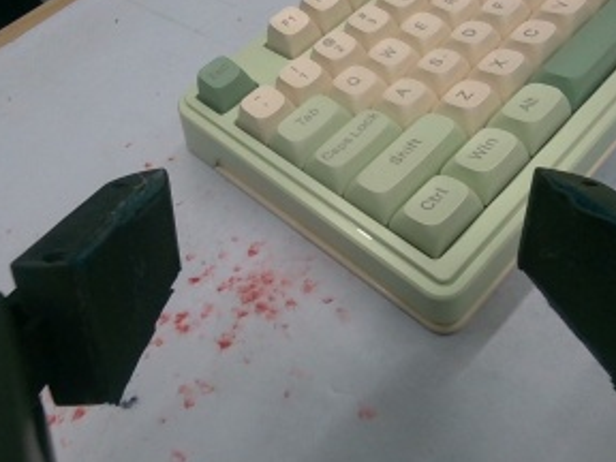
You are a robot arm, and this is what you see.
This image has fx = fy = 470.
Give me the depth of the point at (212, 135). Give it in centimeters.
Approx. 18 centimeters
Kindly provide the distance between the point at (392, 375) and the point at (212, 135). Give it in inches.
Approx. 4 inches
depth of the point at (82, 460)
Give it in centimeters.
Approx. 15 centimeters
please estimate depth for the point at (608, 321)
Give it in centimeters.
Approx. 8 centimeters
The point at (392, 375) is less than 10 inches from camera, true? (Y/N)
Y
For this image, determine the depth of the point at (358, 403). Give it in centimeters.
Approx. 13 centimeters
